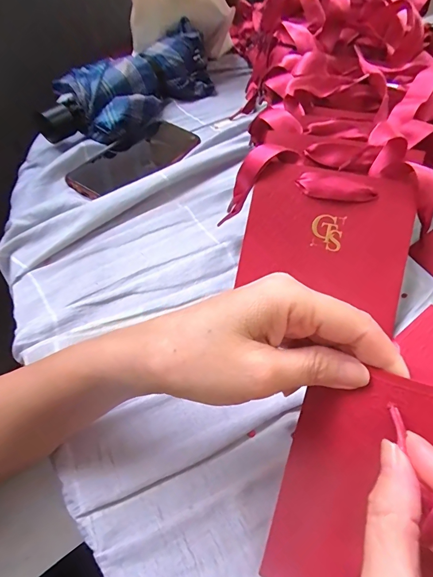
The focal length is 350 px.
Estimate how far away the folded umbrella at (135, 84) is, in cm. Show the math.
Edge pixels: (42, 134), (206, 58)
Physical span ≈ 24.0 cm
Span in pixels = √((206 - 42)² + (134 - 58)²) = 181 px
Depth = focal length × physical span / span in pixels = 350 × 24.0 / 181 = 46.4 cm
